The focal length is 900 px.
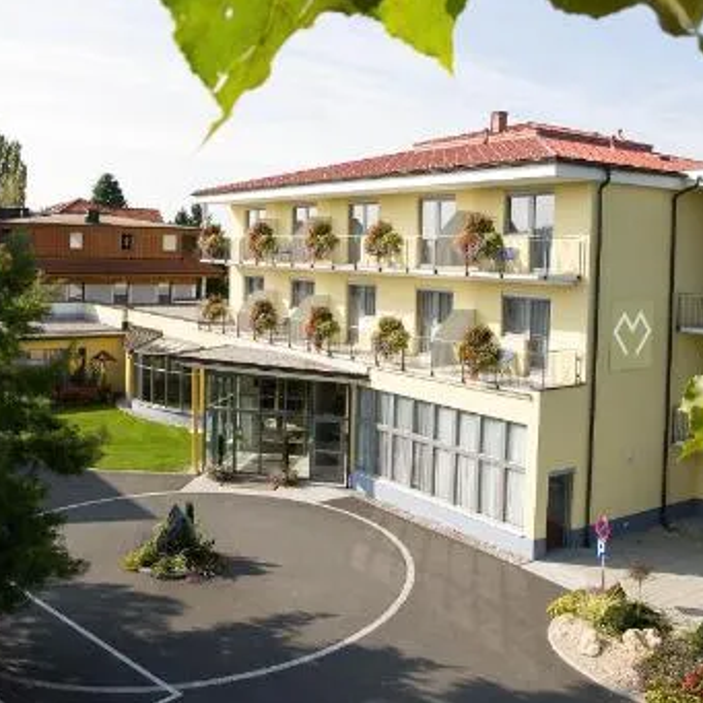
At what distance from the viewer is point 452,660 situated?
42.4 feet

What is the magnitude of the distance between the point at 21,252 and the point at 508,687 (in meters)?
8.41

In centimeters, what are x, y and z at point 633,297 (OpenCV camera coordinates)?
(567, -110, 1807)

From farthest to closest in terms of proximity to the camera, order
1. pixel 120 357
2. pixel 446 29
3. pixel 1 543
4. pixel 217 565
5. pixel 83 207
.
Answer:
1. pixel 83 207
2. pixel 120 357
3. pixel 217 565
4. pixel 1 543
5. pixel 446 29

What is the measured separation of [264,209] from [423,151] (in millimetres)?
5671

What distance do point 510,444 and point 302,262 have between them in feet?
31.3

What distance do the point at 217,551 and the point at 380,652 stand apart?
4.87 m

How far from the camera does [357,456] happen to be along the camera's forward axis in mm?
21247

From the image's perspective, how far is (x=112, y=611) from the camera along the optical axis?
14.6m

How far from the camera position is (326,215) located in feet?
79.1

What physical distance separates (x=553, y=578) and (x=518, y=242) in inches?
259

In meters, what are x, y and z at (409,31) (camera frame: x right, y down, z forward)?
(0.05, -0.26, 0.71)

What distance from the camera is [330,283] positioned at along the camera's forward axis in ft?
79.4

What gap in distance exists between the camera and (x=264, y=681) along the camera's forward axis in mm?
12340

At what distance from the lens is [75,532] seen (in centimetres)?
1821

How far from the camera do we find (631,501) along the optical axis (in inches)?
728

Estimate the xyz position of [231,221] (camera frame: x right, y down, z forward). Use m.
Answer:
(-3.91, -4.26, 28.99)

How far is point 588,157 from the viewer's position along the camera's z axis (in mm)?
17852

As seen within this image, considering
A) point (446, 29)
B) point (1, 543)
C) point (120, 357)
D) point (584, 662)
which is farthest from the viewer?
point (120, 357)

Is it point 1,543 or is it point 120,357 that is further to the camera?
point 120,357

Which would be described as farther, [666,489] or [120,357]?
[120,357]

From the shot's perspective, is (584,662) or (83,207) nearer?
(584,662)

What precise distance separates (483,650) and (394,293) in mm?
10354
